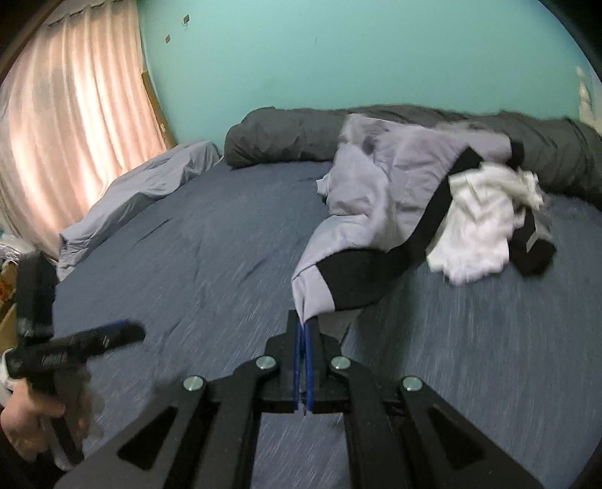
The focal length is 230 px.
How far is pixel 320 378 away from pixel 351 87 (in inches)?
44.12

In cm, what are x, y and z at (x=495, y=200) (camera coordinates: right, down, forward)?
(35.7, -10.5, 30.2)

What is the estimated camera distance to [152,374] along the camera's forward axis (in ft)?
0.942

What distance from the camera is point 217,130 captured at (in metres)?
1.319

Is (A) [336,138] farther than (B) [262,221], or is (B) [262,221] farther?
(A) [336,138]

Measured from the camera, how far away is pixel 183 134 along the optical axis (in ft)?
4.892

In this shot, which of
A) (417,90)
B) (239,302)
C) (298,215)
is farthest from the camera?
(417,90)

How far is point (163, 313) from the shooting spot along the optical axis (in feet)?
1.268

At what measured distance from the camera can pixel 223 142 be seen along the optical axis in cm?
135.7

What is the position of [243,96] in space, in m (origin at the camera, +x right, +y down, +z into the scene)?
(-0.336, -0.943, 1.081)

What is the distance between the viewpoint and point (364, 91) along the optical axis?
80.4 centimetres

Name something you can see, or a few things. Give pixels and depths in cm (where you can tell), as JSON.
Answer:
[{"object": "bed", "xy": [195, 240], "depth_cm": 58.2}, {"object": "white garment", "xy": [485, 222], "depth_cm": 30.7}, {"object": "grey jacket", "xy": [380, 188]}, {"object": "dark grey rolled duvet", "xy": [285, 132], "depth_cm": 82.8}]

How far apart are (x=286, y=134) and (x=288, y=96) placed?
372mm

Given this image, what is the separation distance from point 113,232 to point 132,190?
27.8 cm

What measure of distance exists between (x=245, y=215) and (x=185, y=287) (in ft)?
0.907

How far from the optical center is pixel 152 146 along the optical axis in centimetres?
146.6

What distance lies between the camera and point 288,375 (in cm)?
7.5

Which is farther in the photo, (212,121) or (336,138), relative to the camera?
(212,121)
